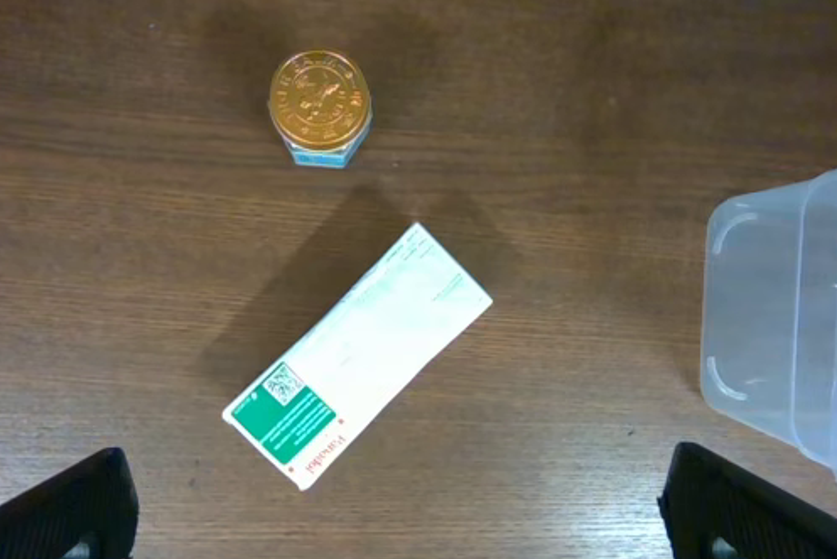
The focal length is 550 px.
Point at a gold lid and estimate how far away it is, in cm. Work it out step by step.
Location: (319, 100)
Endpoints: (270, 100), (368, 100)
Apparent size = 368 − 270 = 98 px
Actual size ≈ 3.9 cm
Depth = focal length × actual size ÷ apparent size = 550 × 3.9 ÷ 98 = 21.9 cm
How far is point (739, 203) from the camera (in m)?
0.271
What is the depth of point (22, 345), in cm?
25.4
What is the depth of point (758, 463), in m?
0.298
